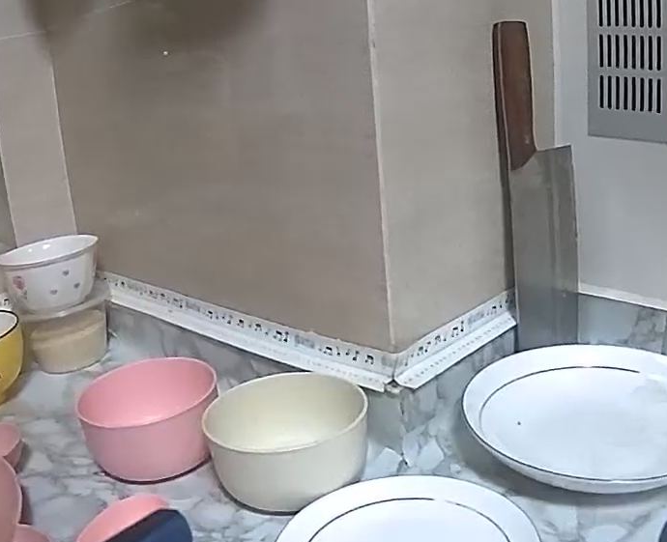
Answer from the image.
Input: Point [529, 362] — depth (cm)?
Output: about 57.3 cm
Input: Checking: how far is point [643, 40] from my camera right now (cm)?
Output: about 54.4 cm
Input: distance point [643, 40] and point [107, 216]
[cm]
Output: about 55.9 cm
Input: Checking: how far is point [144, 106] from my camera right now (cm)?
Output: about 64.3 cm
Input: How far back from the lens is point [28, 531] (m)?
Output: about 0.411 m
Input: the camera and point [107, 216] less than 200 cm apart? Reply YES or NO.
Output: YES
